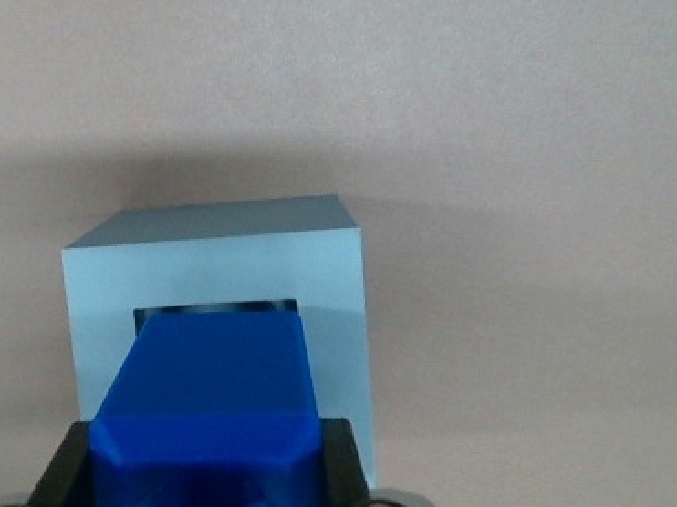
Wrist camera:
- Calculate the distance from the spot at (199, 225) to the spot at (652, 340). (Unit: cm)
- 19.9 centimetres
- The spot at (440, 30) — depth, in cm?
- 27.7 centimetres
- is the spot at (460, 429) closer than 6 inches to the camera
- No
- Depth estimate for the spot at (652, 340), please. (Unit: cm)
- 31.3 centimetres
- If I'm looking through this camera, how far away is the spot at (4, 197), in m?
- 0.275 metres
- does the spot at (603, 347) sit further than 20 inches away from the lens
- No
